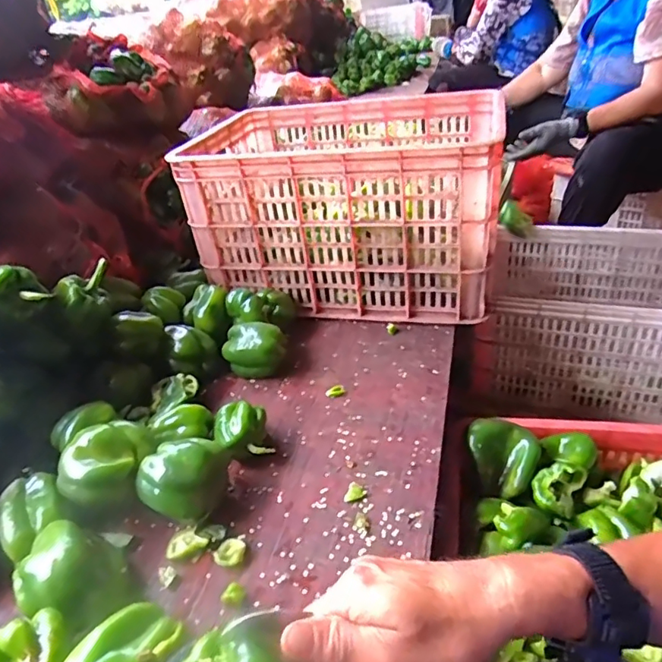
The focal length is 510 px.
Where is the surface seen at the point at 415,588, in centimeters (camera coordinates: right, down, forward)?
(4.9, 15.1, 30.0)

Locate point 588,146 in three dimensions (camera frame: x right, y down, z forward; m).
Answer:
(0.562, -0.403, 1.120)

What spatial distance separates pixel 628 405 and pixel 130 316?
0.940 meters

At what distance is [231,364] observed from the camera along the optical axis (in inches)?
29.92

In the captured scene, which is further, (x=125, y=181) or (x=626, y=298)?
(x=626, y=298)

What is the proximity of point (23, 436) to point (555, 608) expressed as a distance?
613 mm

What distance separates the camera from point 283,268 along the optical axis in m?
0.849

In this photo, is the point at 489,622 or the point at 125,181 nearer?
the point at 489,622

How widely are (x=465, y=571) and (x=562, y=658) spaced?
80 mm

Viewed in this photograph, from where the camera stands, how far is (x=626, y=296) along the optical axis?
3.977ft

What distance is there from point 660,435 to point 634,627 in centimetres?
46.1

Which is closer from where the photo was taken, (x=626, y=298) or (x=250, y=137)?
(x=250, y=137)

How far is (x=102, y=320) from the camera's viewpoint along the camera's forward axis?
2.317 feet

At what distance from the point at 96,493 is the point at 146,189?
73.0cm

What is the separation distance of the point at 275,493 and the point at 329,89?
1.488 m

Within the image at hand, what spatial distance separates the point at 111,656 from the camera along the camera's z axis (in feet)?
1.292

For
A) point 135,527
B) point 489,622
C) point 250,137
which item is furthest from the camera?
point 250,137

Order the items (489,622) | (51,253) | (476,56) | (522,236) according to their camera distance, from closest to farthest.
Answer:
(489,622)
(51,253)
(522,236)
(476,56)

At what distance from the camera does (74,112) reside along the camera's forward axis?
3.221 ft

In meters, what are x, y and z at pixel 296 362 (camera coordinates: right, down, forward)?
(-0.053, 0.048, 0.782)

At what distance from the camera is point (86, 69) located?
41.82 inches

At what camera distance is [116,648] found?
0.405m

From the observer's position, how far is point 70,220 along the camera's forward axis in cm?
76.6
